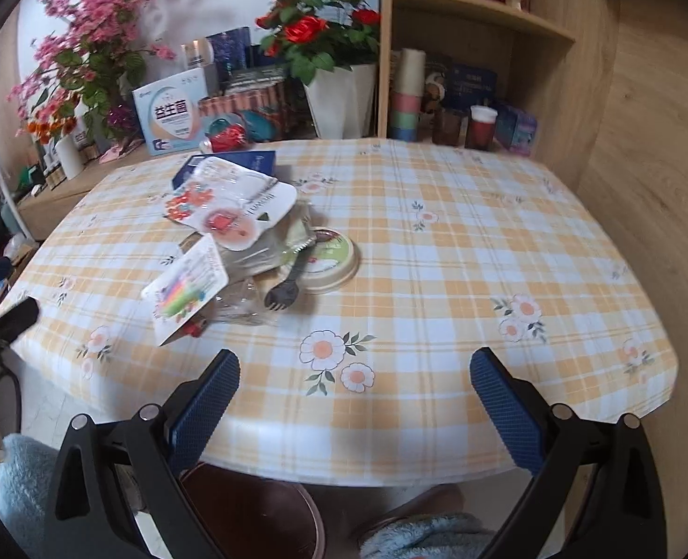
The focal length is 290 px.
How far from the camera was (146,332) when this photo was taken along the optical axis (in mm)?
248

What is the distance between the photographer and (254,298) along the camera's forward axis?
267mm

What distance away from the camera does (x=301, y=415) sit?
20.1 centimetres

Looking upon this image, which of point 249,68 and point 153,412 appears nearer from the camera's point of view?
point 153,412

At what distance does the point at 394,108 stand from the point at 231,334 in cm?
55.4

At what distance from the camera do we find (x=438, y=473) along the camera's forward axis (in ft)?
0.568

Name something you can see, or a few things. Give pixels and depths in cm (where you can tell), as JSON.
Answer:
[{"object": "flowered clear pack", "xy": [224, 206]}, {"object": "round lid", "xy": [329, 260], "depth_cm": 28.7}, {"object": "yellow checked cloth", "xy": [449, 235], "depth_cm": 34.0}, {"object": "black spork", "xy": [285, 286], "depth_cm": 25.5}, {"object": "white candle blister pack", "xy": [186, 288], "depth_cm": 24.4}, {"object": "brown bin", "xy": [257, 520]}]

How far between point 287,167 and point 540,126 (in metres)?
0.628

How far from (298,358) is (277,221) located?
0.138 metres

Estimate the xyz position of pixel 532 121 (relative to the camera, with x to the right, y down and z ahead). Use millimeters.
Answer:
(476, -401, 534)

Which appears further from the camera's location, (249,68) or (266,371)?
(249,68)

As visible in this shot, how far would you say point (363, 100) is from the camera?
1.772ft

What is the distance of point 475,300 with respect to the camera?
0.270 m

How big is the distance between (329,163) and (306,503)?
55.1cm

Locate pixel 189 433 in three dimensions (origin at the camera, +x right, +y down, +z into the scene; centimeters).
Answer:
(-4.7, 4.6, 6.8)

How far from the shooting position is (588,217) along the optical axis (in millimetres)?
384

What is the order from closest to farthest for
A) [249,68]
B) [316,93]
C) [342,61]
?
1. [342,61]
2. [316,93]
3. [249,68]

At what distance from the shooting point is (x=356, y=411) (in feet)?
0.664
